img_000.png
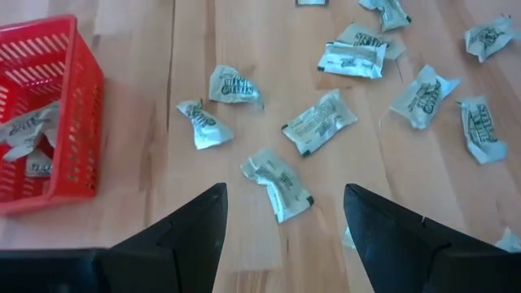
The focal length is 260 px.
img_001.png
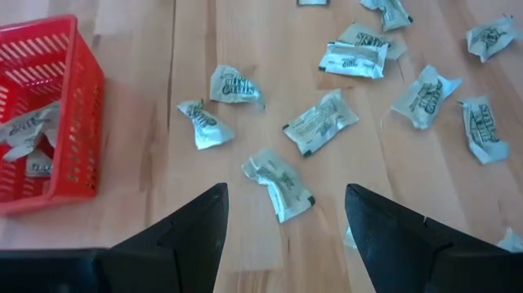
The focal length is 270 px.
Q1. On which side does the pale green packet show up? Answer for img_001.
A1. Right.

